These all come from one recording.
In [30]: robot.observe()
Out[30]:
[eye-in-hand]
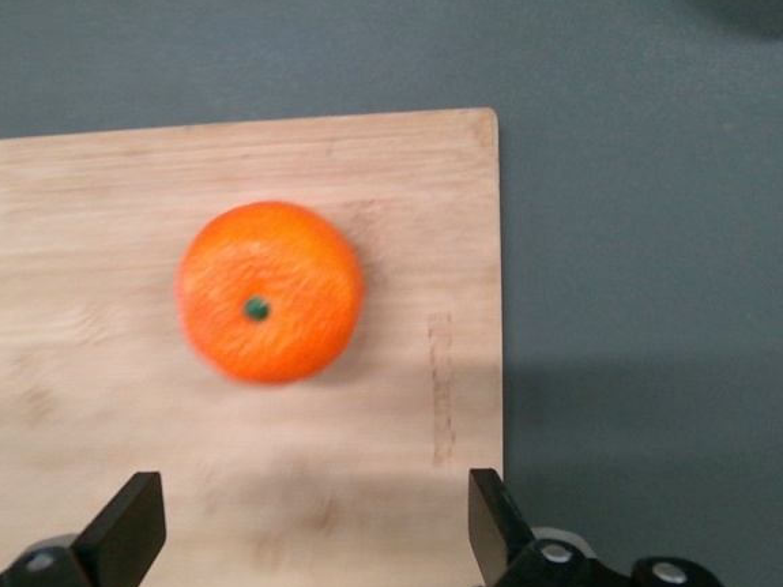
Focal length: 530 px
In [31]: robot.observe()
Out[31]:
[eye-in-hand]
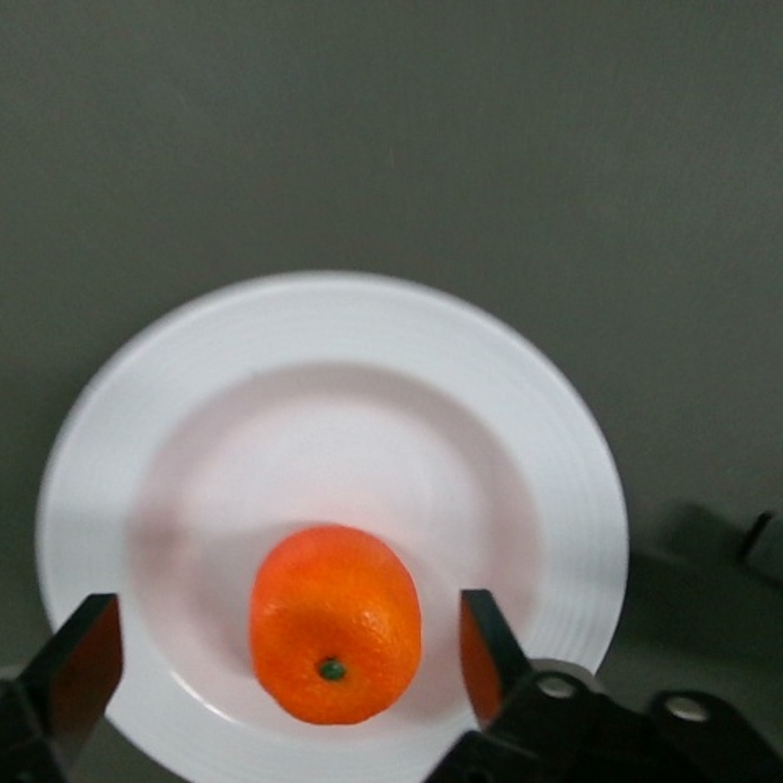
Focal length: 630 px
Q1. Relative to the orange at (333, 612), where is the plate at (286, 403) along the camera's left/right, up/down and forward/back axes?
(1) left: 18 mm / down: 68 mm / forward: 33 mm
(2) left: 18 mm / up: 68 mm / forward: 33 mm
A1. (2)

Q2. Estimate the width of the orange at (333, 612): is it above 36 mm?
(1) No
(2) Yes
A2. (2)

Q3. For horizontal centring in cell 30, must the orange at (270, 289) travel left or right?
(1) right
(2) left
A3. (1)

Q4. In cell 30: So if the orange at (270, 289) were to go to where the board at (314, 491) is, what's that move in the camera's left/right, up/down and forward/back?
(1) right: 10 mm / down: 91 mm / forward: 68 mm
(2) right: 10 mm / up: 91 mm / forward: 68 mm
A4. (1)

